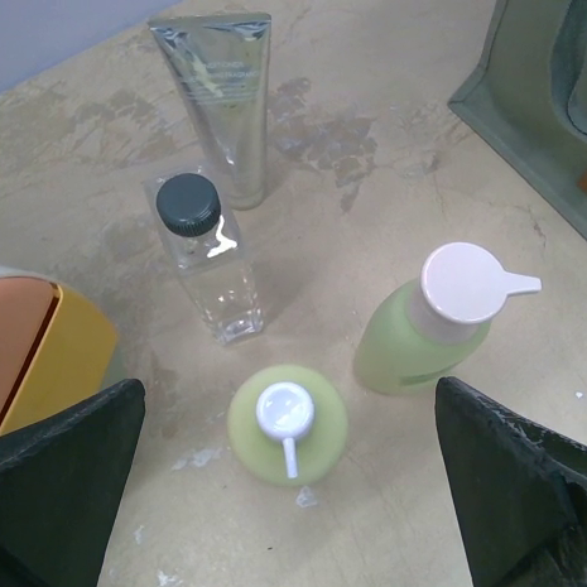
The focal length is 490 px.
depth from camera for the silver tube at pixel <217, 56>
[mm] Tell me briefly.
Answer: Its depth is about 323 millimeters.
Planning a pinch grasp on the black cap at pixel <187, 201>: how wide is it in mm? Tell me briefly.
Answer: I'd estimate 35 millimeters.
How far away does the pale green pump bottle at pixel <433, 321> sit from the point where this was shot in mm? Tell me briefly.
Answer: I'd say 273 millimeters.
